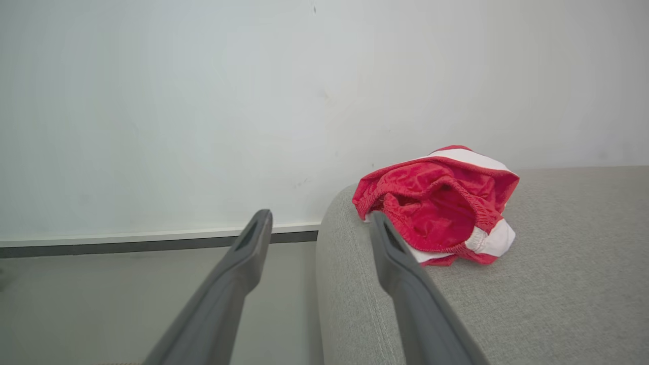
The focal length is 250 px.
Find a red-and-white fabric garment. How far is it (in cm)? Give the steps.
Location: (440, 193)
Edges: (355, 205), (505, 205)
Size in the image = 505 − 355 = 150 px
Physical size ≈ 16.6 cm
Distance from the camera = focal length × physical size / size in the image = 250 × 16.6 / 150 = 27.7 cm
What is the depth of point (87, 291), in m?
0.607
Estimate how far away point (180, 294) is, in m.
0.613
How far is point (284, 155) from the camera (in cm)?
62.0
